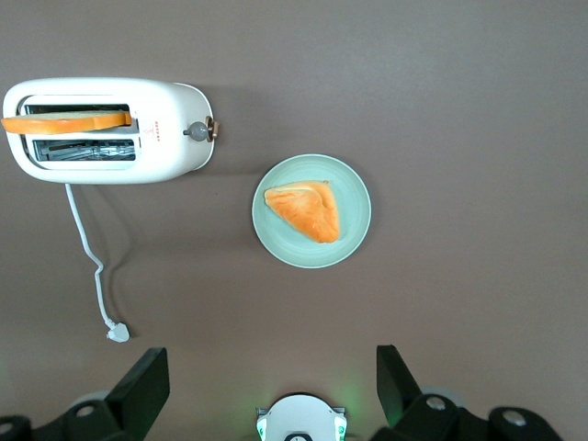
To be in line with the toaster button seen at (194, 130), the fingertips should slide 4.8 inches to the left.
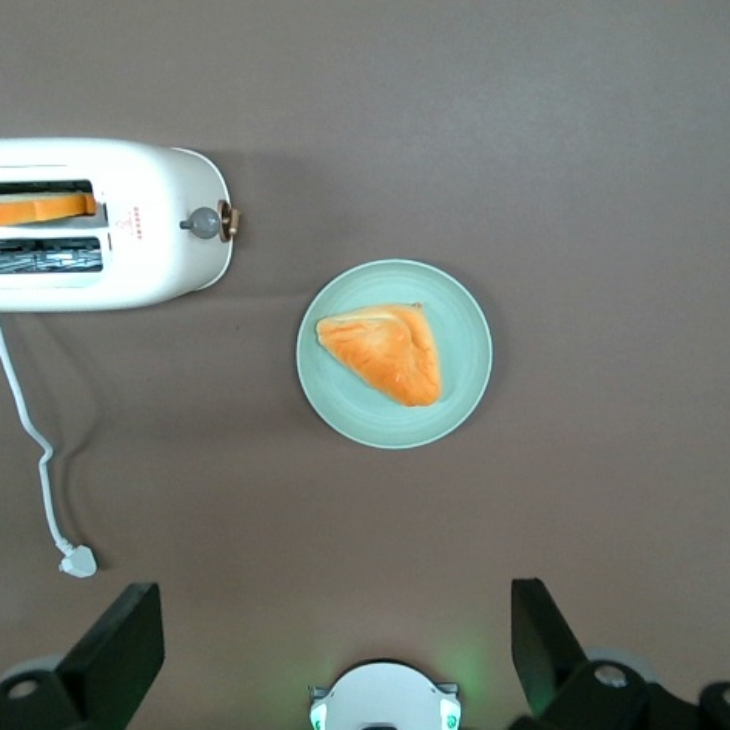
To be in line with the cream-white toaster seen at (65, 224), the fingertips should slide 9.1 inches to the left.
